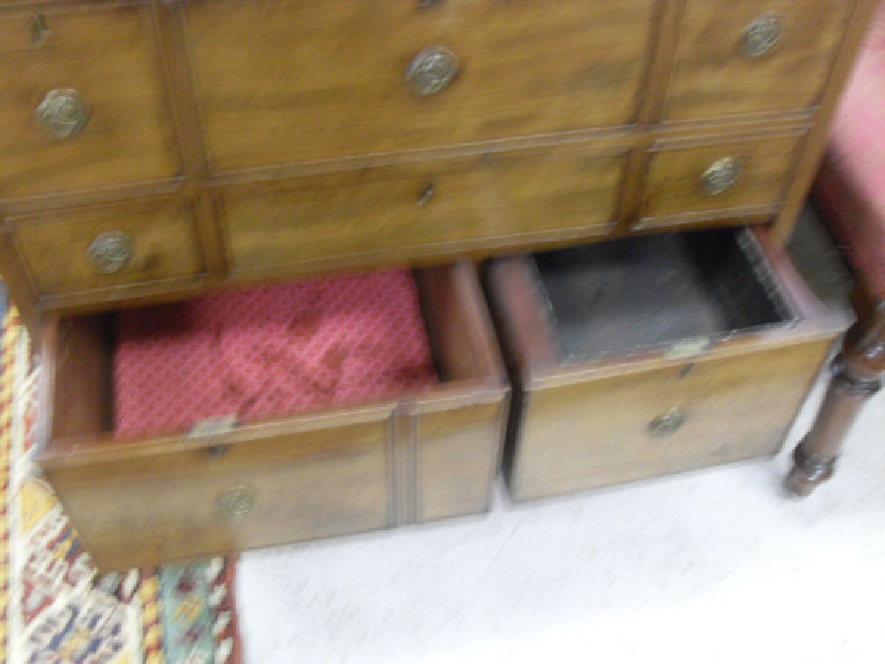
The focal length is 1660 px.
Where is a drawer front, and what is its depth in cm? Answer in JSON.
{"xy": [424, 207], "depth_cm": 148.5}
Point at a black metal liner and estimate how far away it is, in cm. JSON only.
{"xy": [657, 294], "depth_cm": 168.3}
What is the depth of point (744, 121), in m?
1.48
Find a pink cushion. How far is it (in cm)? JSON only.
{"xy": [270, 351], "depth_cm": 164.4}
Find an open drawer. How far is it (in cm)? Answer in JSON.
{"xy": [273, 453], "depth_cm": 145.3}
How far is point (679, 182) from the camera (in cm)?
152.4
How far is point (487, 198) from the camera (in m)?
1.49
